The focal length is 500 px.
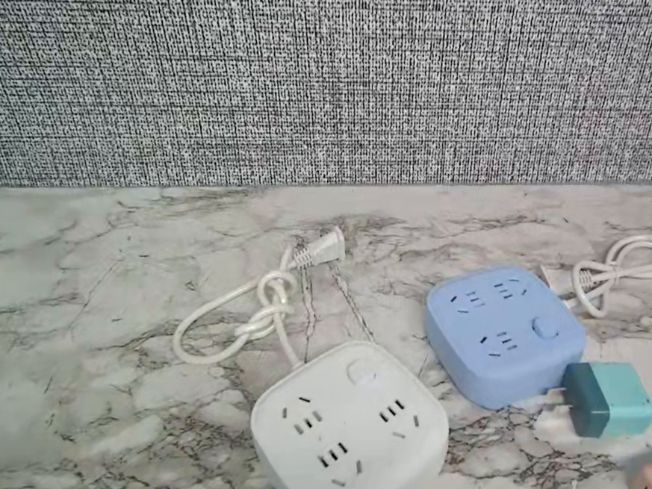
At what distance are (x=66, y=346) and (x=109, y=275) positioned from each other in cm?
7.4

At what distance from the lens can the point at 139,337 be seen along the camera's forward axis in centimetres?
39.6

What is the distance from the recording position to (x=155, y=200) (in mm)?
543

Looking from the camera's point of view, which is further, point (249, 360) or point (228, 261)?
point (228, 261)

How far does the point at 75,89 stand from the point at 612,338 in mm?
551

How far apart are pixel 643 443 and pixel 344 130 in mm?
402

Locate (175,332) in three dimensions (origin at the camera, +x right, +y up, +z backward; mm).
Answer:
(-107, -63, -391)

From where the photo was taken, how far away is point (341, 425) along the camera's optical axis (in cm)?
28.7

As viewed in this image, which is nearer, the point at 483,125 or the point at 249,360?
the point at 249,360

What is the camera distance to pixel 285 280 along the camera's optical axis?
0.396 m

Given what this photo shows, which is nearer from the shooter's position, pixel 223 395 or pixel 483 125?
pixel 223 395

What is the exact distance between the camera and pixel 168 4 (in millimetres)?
507

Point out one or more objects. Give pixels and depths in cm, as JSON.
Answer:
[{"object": "white cube socket", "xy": [349, 454], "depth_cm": 27.2}]

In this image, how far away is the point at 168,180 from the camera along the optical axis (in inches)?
23.45

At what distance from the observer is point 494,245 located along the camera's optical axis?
45.4 cm

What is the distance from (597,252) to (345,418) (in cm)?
29.7

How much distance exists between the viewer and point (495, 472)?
0.941 feet

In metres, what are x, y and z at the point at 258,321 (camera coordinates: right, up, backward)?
(-0.044, -0.053, -0.366)
